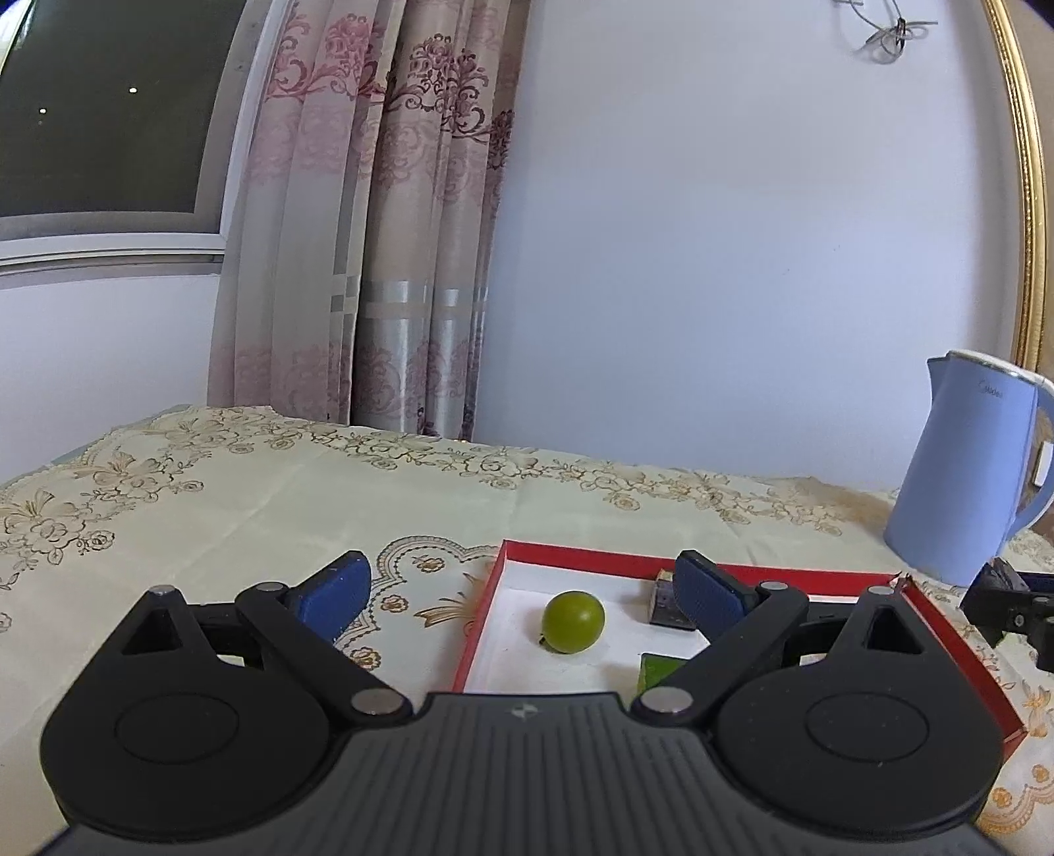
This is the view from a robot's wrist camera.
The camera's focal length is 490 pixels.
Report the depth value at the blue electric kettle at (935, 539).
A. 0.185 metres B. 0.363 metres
B. 0.363 metres
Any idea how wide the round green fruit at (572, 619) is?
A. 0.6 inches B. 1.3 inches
B. 1.3 inches
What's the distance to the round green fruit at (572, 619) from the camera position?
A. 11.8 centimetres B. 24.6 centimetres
B. 24.6 centimetres
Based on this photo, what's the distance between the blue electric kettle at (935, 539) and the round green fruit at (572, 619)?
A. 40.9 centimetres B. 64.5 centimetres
A. 40.9 centimetres
